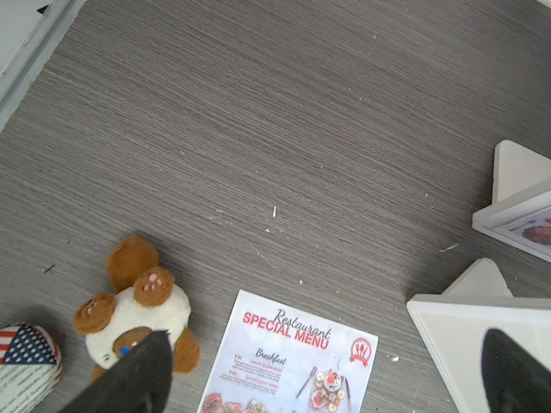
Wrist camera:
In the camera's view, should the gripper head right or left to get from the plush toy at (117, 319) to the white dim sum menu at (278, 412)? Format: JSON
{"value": "right"}

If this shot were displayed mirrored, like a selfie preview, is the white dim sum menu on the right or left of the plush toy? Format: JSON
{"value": "left"}

